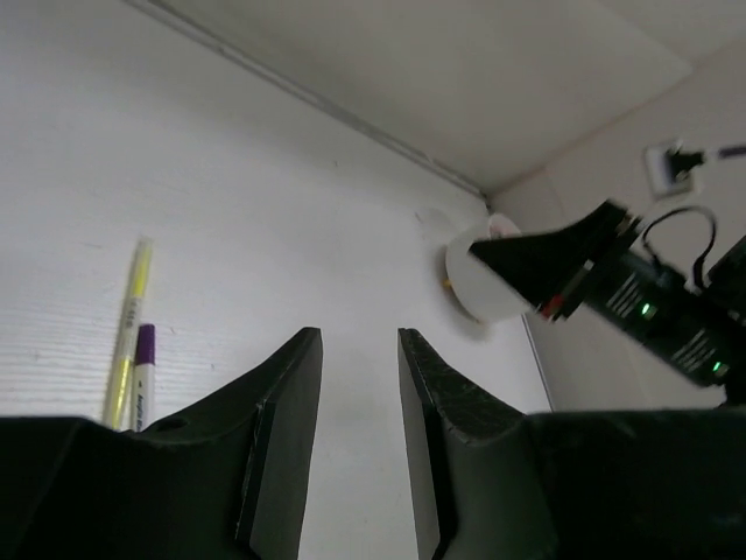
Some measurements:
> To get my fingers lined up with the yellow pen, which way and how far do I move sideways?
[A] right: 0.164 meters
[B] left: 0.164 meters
[B] left: 0.164 meters
